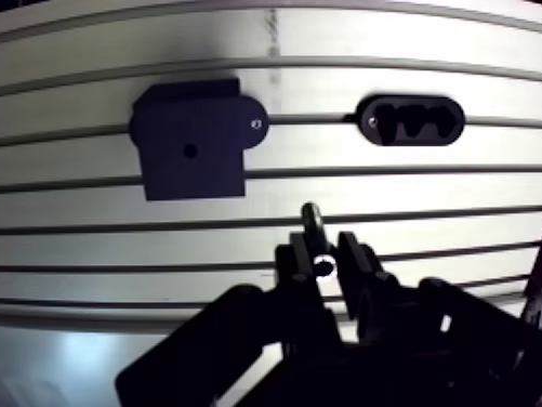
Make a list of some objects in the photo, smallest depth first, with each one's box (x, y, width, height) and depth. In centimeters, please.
1. black oval socket holder: [130, 79, 138, 121]; 28.2 cm
2. black oval socket holder: [356, 95, 109, 51]; 32.7 cm

